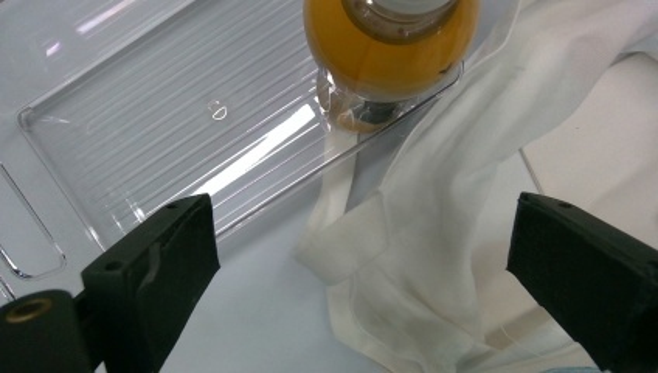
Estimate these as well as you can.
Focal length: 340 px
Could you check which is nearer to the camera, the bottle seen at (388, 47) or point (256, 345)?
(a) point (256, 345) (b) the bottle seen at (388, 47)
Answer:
(b)
